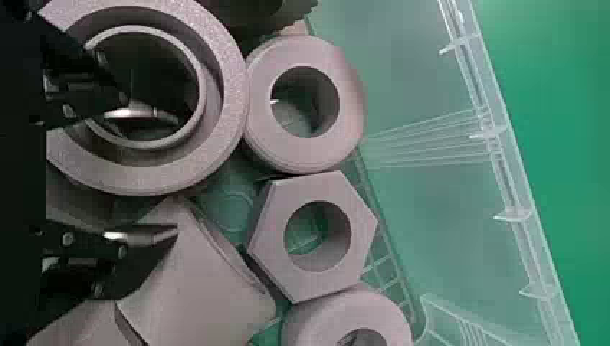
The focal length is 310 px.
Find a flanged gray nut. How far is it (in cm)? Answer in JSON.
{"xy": [314, 274], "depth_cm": 21.8}
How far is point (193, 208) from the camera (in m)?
0.196
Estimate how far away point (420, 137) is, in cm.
20.5
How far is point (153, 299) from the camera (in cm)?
14.8
